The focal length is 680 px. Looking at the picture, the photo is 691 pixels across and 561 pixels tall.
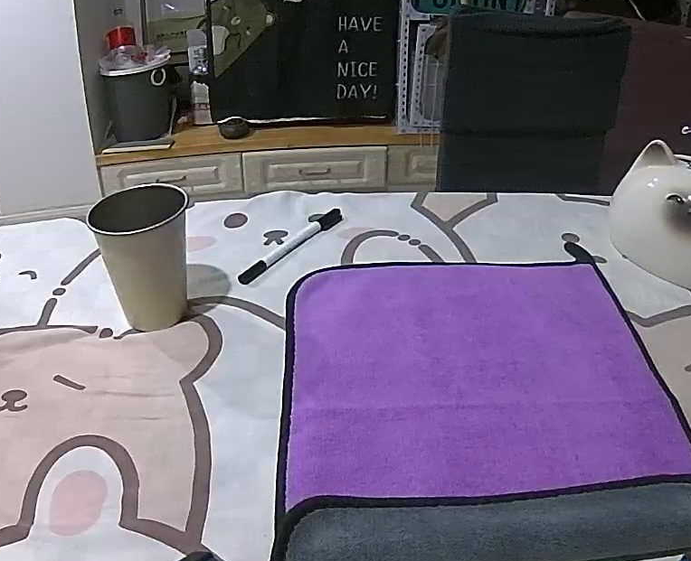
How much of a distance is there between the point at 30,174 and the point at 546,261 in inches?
81.95

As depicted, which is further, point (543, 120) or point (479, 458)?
point (543, 120)

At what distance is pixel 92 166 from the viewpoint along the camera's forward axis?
2.204m

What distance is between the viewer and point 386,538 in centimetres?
35.9

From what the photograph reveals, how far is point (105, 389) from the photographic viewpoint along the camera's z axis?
0.496 metres

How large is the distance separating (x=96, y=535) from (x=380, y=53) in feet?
6.557

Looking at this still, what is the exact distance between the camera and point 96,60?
2.110 m

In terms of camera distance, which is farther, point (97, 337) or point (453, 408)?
point (97, 337)

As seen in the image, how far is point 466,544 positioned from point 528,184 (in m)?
1.157

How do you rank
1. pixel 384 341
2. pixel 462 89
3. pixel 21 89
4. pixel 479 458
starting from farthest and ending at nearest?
pixel 21 89
pixel 462 89
pixel 384 341
pixel 479 458

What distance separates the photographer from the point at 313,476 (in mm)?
414

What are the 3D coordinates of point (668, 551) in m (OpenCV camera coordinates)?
(0.196, 0.162, 0.353)

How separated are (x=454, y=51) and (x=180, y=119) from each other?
139.7cm

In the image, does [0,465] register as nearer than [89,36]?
Yes

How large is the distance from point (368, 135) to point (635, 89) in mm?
875

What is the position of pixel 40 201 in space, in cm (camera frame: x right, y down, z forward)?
(-110.1, -32.1, 225.9)

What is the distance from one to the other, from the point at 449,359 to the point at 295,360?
11.8 centimetres

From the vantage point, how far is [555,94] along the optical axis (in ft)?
4.226

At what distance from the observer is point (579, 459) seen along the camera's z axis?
1.383 feet

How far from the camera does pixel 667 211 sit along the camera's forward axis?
23.02 inches

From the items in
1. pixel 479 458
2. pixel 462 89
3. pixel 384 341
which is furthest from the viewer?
pixel 462 89

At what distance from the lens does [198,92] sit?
2283 millimetres

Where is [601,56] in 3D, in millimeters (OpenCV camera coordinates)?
(494, -474, 1254)
